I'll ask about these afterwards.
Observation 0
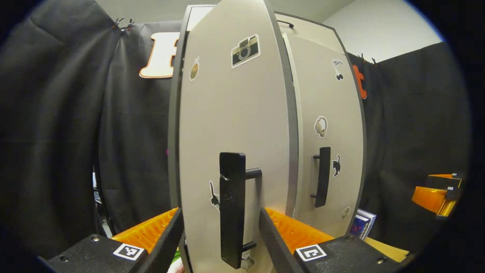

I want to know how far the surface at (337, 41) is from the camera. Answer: ~40.6 centimetres
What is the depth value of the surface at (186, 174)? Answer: ~26.3 centimetres
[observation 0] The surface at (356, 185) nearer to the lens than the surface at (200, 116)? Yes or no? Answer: no
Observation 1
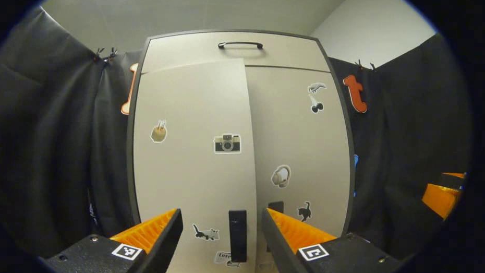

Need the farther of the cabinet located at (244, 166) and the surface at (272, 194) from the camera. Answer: the surface at (272, 194)
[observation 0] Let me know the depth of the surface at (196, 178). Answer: ~24.0 centimetres
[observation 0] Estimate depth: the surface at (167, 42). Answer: ~56.3 centimetres
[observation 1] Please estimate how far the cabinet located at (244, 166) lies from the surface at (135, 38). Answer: ~213.5 centimetres
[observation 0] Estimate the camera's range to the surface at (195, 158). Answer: ~24.2 centimetres
